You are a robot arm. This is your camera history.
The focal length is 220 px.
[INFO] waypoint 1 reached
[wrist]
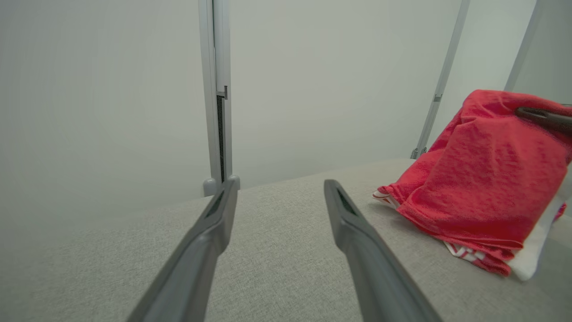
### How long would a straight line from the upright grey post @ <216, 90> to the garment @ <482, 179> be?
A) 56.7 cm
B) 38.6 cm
A

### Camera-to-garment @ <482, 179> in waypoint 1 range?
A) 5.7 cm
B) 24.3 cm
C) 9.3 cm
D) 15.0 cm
B

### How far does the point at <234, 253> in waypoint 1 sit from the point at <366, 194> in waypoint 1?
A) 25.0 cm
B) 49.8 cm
A

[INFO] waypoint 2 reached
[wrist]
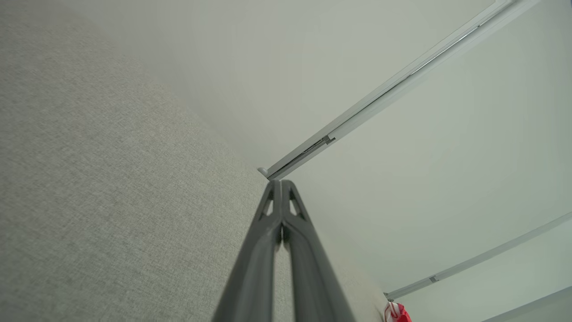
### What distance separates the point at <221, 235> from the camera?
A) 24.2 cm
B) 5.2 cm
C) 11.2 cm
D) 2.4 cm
A

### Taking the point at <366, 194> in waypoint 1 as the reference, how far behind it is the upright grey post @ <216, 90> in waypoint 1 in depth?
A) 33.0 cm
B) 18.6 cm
B

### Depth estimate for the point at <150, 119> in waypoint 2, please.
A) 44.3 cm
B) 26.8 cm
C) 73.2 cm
B

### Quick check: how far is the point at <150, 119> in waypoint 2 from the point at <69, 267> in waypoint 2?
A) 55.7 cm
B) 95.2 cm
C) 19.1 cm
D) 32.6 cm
C

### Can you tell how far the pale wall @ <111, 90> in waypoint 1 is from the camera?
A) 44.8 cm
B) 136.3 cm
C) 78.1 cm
A

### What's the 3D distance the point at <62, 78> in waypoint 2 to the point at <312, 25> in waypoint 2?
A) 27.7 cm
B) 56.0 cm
B

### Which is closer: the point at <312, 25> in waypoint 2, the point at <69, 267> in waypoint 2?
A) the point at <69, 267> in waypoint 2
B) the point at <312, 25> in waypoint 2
A

